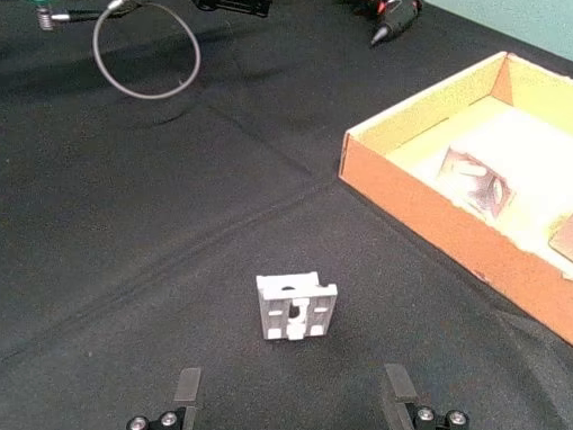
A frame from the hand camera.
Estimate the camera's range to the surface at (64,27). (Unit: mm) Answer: Approx. 471 millimeters.
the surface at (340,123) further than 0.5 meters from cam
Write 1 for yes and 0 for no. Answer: 0
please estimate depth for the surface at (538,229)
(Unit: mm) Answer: Approx. 305 millimeters.
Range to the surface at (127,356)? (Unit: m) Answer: Approx. 0.221 meters.
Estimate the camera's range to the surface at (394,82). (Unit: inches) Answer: Approx. 17.1 inches.
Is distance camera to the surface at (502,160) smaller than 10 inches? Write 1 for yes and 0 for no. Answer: 0
